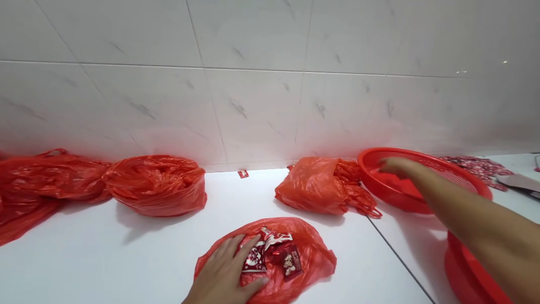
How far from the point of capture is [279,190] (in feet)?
1.49

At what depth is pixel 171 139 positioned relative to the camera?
1.761 feet

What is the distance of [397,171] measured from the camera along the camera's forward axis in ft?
1.38

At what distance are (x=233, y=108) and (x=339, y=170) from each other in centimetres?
40.7

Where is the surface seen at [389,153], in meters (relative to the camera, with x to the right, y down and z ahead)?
(0.477, 0.008, 0.596)

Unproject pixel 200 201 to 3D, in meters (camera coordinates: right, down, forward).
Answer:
(-0.199, 0.191, 0.491)

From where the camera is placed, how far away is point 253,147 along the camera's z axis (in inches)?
23.45

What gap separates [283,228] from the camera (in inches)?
16.11

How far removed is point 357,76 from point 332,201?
456 millimetres

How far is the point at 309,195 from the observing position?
39.7 centimetres

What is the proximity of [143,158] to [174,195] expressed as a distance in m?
0.23

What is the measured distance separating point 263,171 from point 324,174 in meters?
0.32

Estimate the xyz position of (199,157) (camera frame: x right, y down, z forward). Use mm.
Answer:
(-251, 25, 610)

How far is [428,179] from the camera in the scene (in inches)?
11.82

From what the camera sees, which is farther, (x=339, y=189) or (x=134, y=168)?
(x=134, y=168)

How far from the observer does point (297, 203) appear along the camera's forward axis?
0.44 m

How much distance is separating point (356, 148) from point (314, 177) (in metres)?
0.35

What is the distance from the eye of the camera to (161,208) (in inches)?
16.42

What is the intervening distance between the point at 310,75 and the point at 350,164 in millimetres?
374
